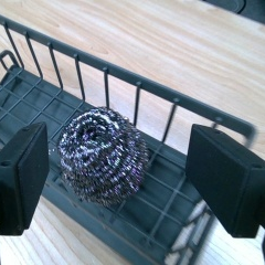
The camera sees the spot at pixel (x=149, y=61) at a depth of 12 inches.
Weighing the spot at pixel (x=26, y=65) against the spot at pixel (x=86, y=236) for camera distance, the nearer is the spot at pixel (x=86, y=236).
The straight-line distance between the spot at pixel (x=73, y=218) and the spot at pixel (x=4, y=43) is 11 inches.
Relative to the camera, the spot at pixel (x=113, y=145) sits at a depth of 5 inches.
Relative to the camera, the spot at pixel (x=4, y=43) sits at a depth of 13 inches.
